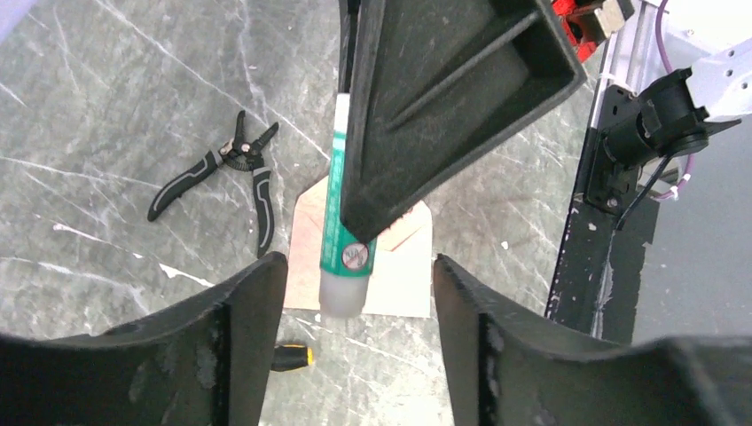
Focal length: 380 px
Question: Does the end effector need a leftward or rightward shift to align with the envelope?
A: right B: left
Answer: A

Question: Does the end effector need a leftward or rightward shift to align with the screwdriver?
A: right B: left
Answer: B

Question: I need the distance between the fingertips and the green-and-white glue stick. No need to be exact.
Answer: 2 centimetres

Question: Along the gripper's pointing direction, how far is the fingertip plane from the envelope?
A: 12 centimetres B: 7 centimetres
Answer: A

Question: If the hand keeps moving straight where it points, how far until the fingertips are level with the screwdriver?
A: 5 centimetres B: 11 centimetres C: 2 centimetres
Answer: A

